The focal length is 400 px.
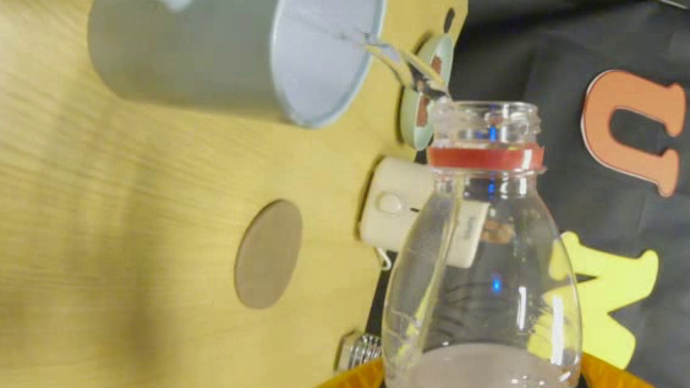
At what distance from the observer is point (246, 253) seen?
0.31 meters

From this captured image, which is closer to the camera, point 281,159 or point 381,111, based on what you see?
point 281,159

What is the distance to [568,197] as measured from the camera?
78.8 cm

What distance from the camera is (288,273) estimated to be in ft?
1.25

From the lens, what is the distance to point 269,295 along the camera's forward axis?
35.7 centimetres

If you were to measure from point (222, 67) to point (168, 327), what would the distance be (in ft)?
0.70

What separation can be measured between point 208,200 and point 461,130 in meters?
0.20

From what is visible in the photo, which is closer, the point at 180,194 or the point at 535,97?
the point at 180,194

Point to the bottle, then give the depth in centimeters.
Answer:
(481,315), 9.3 centimeters

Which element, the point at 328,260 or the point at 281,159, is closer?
the point at 281,159

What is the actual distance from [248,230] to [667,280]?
953mm

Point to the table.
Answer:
[54, 229]

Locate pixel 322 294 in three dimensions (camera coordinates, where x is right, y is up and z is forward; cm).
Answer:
(-3.3, -13.8, 47.9)

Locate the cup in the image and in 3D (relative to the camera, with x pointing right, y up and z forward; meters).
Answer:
(236, 27), at (-0.028, 0.042, 0.082)

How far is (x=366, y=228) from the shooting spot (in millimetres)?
531

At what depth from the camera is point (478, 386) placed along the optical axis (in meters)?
0.09

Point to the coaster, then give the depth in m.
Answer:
(269,253), 0.344 m

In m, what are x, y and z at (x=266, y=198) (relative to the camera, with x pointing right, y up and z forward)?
(-0.065, -0.004, 0.325)

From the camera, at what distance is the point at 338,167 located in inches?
17.42

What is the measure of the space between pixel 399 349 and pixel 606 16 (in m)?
1.16

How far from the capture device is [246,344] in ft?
1.09
